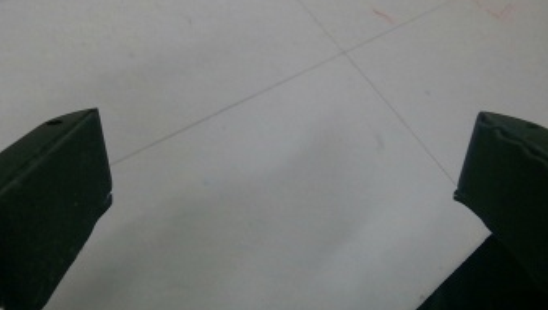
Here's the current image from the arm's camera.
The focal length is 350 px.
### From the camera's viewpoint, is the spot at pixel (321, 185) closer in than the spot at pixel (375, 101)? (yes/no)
yes

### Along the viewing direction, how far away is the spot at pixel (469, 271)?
14.2 centimetres or so.

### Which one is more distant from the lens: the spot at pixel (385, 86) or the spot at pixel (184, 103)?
The spot at pixel (385, 86) is more distant.

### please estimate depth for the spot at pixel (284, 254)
Somewhere near 12.6 centimetres.

